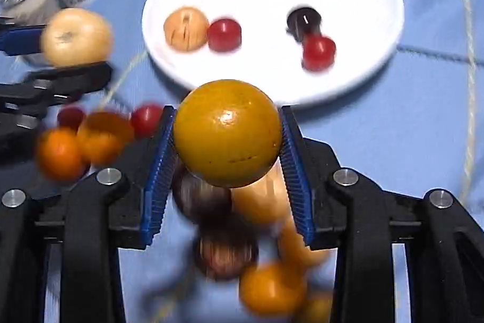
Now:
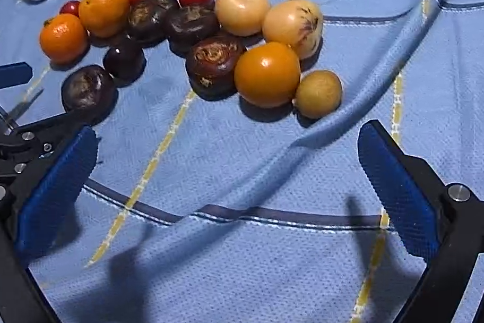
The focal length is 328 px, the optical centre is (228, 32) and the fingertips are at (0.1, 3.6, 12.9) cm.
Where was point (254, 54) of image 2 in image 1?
[261, 278]
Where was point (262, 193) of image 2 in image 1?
out of view
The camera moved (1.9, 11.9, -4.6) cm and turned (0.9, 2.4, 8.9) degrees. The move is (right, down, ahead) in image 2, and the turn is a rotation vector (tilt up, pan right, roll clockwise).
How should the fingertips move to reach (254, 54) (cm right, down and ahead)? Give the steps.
Match in image 1: (261, 278)
Lens distortion: too large to triangulate
Estimated depth ≈ 18.3 cm
Right of the camera = (x − centre x) × depth / focal length = (254 − 228) × 18.3 / 328 = 1.5 cm
Down from the camera = (y − centre y) × depth / focal length = (54 − 32) × 18.3 / 328 = 1.2 cm
From the fingertips = (right, down, depth) − fingertips = (1.5, 1.2, 18.3) − (0.1, 3.6, 12.9) = (1.4, -2.4, 5.4) cm
Would closing now pinch that exact spot? no
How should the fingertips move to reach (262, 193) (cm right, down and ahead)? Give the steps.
Match in image 1: out of view, so can't triangulate
Estimated depth ≈ 14.5 cm
Right of the camera ≈ 1.6 cm
Down from the camera ≈ 7.8 cm
From the fingertips = (right, down, depth) − fingertips = (1.6, 7.8, 14.5) − (0.1, 3.6, 12.9) = (1.5, 4.2, 1.6) cm
Would closing now pinch that exact spot? no
